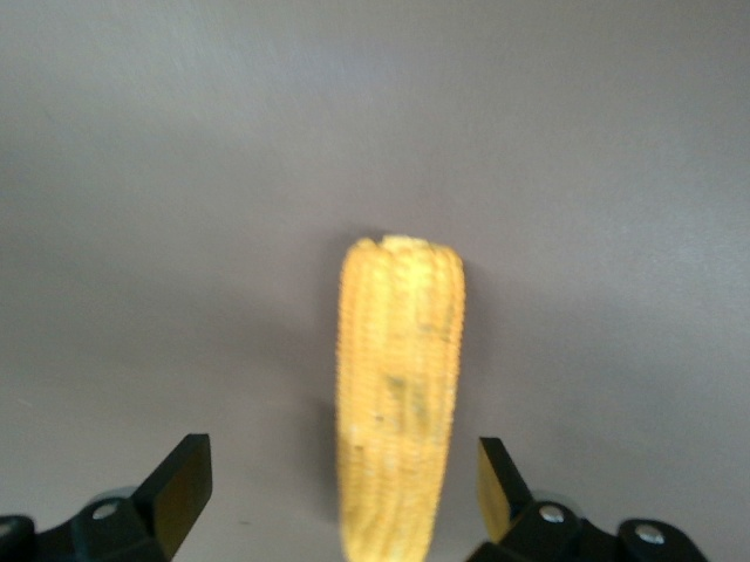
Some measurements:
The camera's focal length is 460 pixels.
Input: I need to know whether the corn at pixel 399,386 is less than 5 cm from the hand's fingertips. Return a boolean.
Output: True
